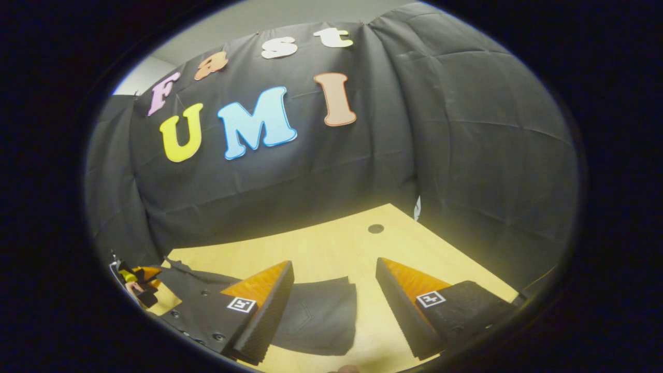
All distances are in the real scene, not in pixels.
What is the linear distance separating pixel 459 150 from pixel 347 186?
0.56 m

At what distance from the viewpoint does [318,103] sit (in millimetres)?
659

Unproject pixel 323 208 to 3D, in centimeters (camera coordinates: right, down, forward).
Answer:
(-4.3, 9.8, 80.4)

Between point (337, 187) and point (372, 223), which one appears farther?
point (337, 187)

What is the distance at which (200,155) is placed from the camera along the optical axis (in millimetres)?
602

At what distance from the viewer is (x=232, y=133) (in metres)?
0.60

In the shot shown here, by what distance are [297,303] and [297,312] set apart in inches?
1.09

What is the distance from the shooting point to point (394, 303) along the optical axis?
3.20 inches

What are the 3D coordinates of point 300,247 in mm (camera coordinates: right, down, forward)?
(-112, 225, 539)

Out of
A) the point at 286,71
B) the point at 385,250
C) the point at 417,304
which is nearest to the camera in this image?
the point at 417,304

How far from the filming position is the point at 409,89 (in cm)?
65.2

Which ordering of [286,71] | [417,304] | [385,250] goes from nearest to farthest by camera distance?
[417,304] → [385,250] → [286,71]

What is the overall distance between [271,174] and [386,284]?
68.4cm

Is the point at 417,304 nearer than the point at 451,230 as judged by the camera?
Yes

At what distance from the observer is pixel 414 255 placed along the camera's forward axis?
39.4 cm

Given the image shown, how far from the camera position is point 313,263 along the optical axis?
0.45 metres

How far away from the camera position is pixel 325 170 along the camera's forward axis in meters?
0.76

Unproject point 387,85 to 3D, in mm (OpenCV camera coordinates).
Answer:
(300, -646, 693)

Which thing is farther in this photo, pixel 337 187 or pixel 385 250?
pixel 337 187

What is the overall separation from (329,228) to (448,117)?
2.426ft

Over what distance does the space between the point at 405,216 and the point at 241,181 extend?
28.63 inches

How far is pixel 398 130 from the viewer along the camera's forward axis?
2.545 feet

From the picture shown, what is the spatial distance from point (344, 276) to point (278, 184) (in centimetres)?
51.9
